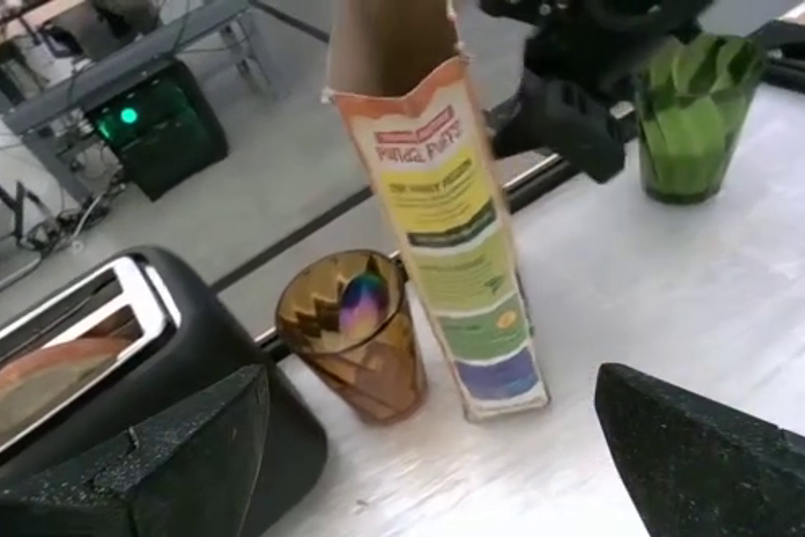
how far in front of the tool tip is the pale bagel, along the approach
124 mm
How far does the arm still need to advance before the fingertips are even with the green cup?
321 mm
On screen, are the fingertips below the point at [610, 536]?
No
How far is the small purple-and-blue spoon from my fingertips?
231 mm
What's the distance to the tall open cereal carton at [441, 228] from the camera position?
253 mm
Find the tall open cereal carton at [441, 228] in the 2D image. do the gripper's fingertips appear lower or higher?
Lower
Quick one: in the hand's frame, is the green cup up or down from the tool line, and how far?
Up by 52 mm
